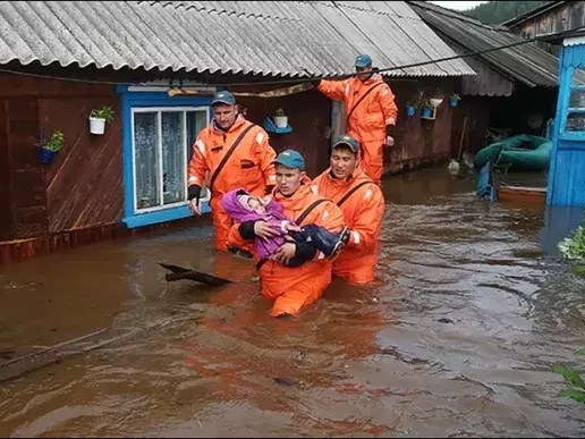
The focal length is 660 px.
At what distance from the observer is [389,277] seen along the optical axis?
22.7ft

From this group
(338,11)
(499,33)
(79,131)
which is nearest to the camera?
(79,131)

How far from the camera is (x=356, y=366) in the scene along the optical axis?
15.3ft

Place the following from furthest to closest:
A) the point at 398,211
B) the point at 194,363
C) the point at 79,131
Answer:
the point at 398,211 > the point at 79,131 > the point at 194,363

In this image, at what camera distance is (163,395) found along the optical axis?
410cm

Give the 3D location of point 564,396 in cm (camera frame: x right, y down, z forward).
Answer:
(162, 106, 399)

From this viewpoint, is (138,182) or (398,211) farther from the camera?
(398,211)

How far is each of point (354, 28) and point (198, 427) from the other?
11.0 metres

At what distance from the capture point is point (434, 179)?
48.1ft

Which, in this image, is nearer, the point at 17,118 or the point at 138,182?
the point at 17,118

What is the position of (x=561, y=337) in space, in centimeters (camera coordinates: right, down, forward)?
(215, 94, 532)

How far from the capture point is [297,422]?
3.84 metres

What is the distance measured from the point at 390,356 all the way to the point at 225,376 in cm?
126

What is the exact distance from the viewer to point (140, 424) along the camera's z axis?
3.72m

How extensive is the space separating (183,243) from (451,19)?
14506mm

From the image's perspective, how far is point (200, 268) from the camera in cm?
711

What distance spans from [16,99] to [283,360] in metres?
4.09

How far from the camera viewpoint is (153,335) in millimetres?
5089

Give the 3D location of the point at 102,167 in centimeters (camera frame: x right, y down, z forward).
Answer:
(-227, -62, 786)

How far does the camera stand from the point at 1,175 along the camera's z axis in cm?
672

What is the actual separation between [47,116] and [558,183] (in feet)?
24.8

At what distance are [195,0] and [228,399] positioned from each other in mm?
7380

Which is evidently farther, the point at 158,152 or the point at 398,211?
the point at 398,211
